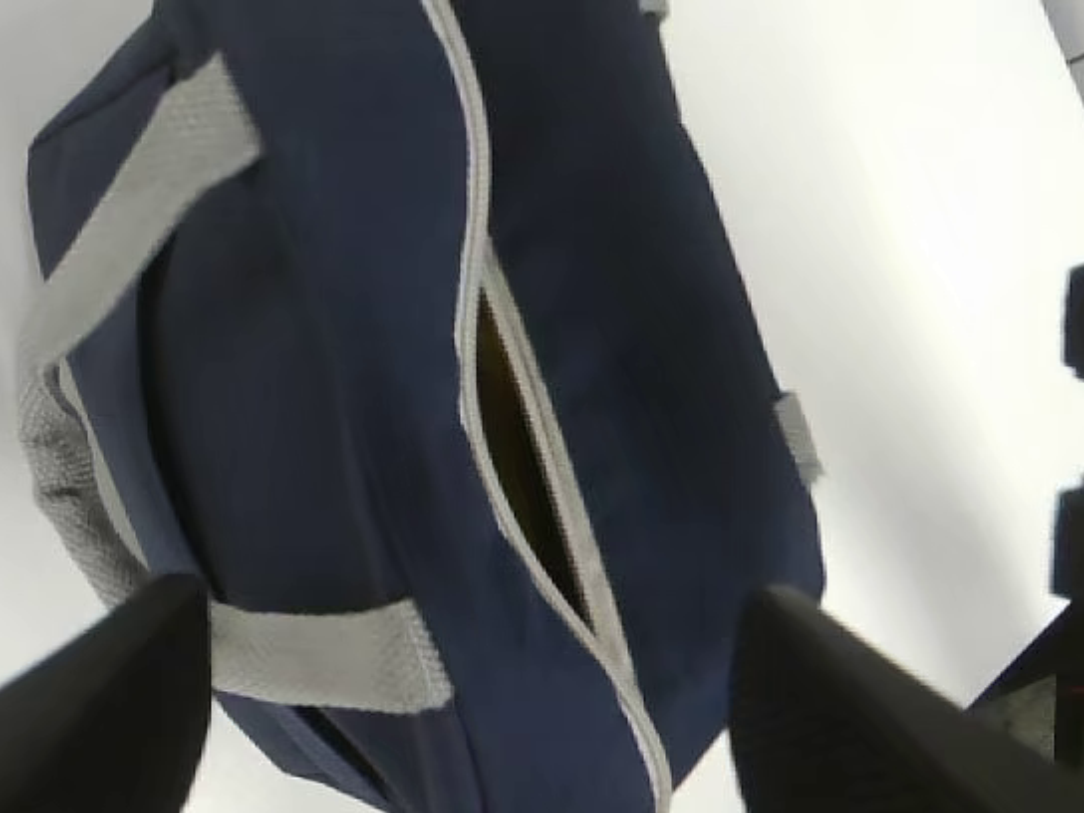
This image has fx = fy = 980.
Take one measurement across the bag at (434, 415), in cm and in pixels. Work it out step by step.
True size: about 17.2 cm
Endpoints: (69, 549), (745, 302)
Apparent size = sqrt((745 - 69)^2 + (549 - 302)^2) = 720 px
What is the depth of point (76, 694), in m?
0.09
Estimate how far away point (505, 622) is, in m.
0.18
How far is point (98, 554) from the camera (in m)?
0.24
